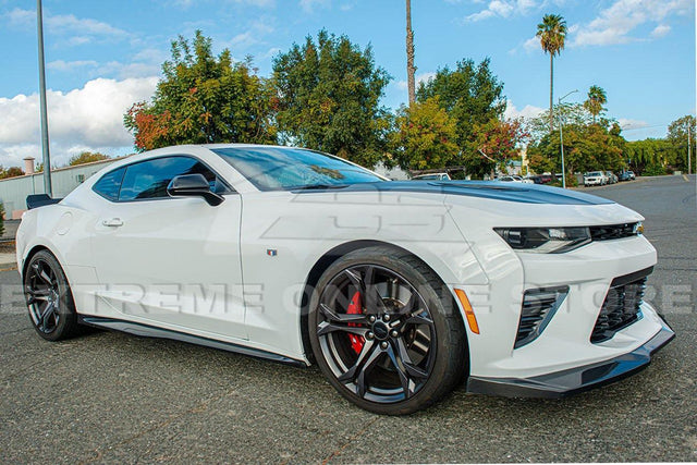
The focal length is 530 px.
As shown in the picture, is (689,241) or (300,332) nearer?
(300,332)

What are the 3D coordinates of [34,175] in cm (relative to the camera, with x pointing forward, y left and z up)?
(3638, 2153, 388)

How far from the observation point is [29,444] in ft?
7.61

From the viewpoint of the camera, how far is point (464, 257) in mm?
2189

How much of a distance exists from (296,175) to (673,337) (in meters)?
2.21

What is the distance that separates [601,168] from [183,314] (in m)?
70.2

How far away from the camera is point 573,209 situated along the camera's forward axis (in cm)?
235

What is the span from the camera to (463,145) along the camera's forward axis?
4856cm

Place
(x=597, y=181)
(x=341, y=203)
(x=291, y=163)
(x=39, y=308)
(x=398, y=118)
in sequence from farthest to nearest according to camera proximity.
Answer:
1. (x=597, y=181)
2. (x=398, y=118)
3. (x=39, y=308)
4. (x=291, y=163)
5. (x=341, y=203)

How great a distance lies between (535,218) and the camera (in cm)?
221

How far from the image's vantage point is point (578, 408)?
93.4 inches

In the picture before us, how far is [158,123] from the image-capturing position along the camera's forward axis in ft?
51.6

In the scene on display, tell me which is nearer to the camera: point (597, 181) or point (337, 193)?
point (337, 193)

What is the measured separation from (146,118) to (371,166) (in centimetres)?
1870

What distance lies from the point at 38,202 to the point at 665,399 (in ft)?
15.0

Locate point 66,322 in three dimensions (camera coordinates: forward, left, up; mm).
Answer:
(3889, 2062, -662)

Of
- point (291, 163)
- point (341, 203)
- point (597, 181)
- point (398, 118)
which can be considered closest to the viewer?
point (341, 203)

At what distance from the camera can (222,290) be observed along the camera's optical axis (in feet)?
9.53

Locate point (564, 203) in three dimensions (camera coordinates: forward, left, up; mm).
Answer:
(2447, -997, 136)

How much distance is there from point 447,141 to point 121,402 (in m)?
36.9

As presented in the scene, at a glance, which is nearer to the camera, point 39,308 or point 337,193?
point 337,193

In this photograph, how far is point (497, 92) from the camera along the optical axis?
167ft

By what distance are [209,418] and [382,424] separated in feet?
2.69
